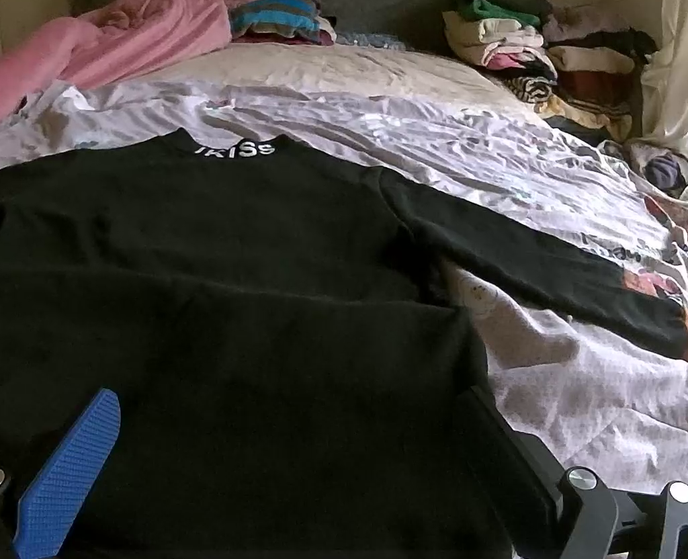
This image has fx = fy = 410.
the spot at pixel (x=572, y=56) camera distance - 141.4 cm
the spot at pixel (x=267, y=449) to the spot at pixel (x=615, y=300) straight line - 30.8 cm
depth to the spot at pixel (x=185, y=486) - 16.1 cm
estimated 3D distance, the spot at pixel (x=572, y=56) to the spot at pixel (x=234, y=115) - 161.1 cm
